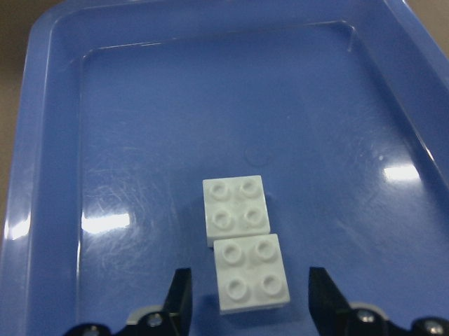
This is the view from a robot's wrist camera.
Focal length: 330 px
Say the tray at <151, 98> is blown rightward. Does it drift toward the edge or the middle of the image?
the middle

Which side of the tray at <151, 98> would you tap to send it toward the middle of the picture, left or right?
left

